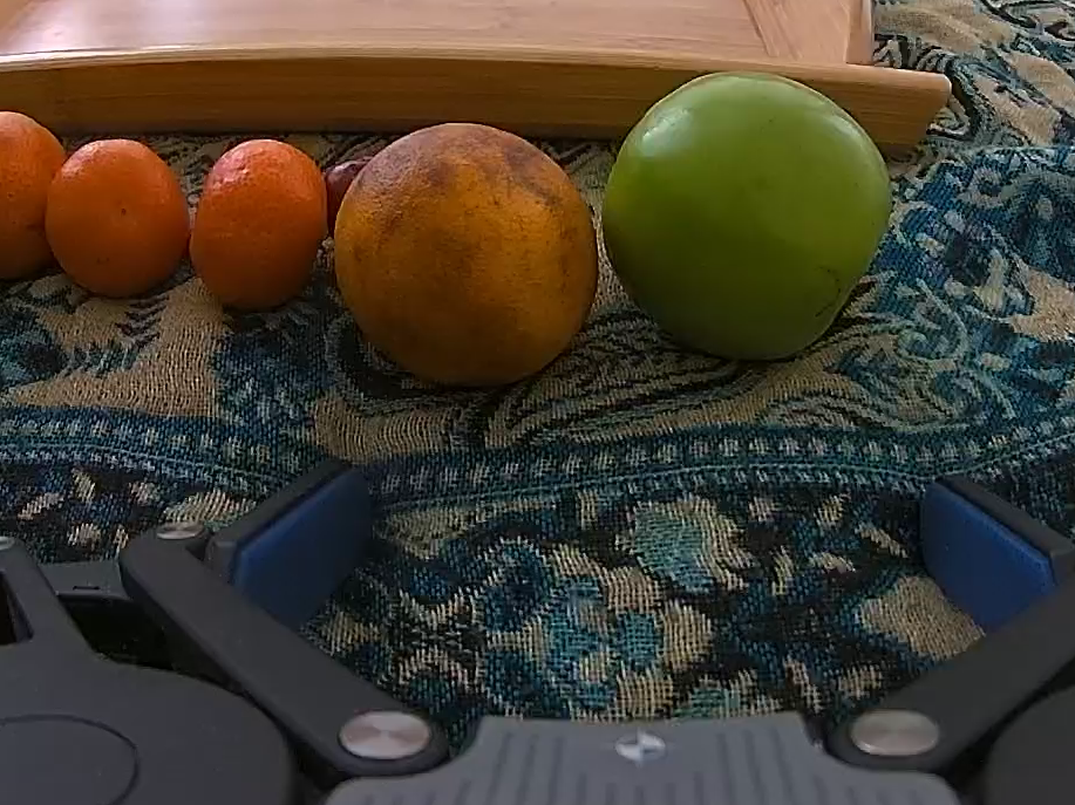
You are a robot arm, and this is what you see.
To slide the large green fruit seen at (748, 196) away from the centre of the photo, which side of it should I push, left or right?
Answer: Left
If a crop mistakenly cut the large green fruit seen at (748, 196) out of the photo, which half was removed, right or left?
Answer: Right
